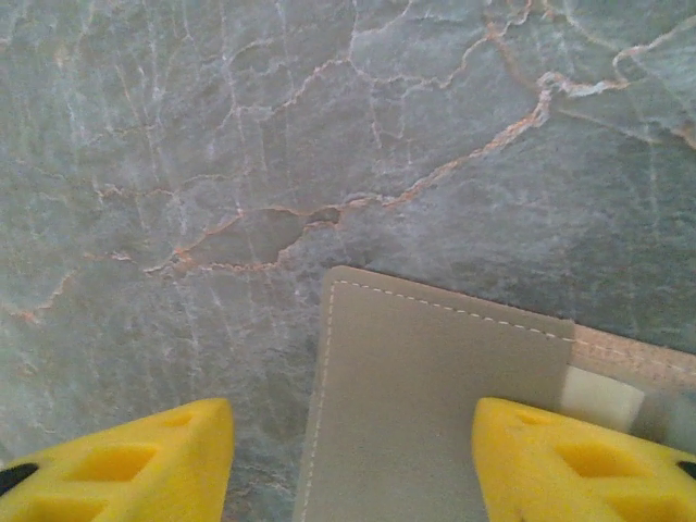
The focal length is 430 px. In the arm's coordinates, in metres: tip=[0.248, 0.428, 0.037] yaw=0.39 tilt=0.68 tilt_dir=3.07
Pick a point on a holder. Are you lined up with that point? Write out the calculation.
Holder: pixel (435, 370)
Spot straight below the gripper: (396, 385)
Offset right in the image ≈ 0.010 m
Offset up in the image ≈ 0.007 m
Image right, in the arm's axes = (cos(yaw), sin(yaw)) = (cos(0.39), sin(0.39)) = (0.925, 0.380)
Image up, in the arm's axes = (-sin(yaw), cos(yaw)) = (-0.380, 0.925)
Move = offset right × image right + offset up × image up = 0.010 × (0.925, 0.380) + 0.007 × (-0.380, 0.925) = (0.007, 0.010) m
Goal = tip + move = (0.248, 0.428) + (0.007, 0.010) = (0.255, 0.438) m
Distance to move = √(0.007² + 0.010²) = 0.012 m
Lined up (within 0.02 m)? 0.012 < 0.02, so yes
